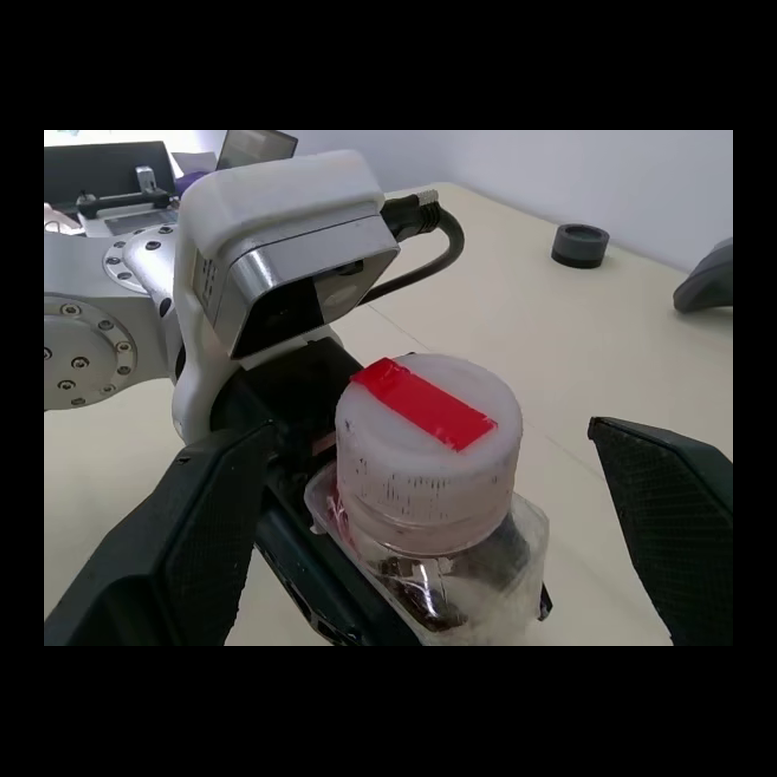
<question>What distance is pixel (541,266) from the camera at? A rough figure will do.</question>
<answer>59 cm.</answer>
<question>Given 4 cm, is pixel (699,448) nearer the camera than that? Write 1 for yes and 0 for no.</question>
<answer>0</answer>
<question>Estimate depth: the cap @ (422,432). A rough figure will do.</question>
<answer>9 cm.</answer>
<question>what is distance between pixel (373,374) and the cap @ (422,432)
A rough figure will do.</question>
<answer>2 cm.</answer>
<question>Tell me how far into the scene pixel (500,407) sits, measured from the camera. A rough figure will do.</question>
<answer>10 cm.</answer>
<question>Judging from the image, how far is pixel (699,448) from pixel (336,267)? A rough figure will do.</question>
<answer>8 cm.</answer>
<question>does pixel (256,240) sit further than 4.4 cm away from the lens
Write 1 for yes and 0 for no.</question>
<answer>1</answer>
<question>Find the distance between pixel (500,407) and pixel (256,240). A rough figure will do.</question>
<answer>6 cm.</answer>
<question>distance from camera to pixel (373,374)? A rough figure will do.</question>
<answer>11 cm.</answer>
